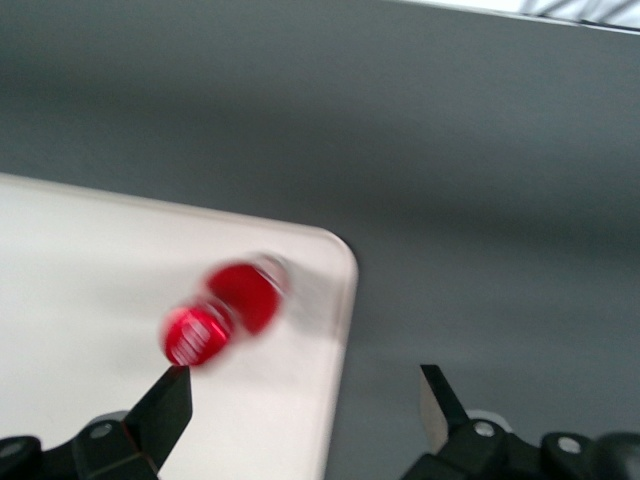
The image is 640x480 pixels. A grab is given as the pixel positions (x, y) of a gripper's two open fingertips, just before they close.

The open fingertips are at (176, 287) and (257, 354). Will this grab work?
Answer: Yes

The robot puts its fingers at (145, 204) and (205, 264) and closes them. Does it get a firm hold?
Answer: No

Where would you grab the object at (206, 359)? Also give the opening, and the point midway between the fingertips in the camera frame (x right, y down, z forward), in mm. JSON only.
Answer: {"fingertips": [[183, 286], [243, 364]], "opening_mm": 51, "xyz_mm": [-57, 43, 197]}

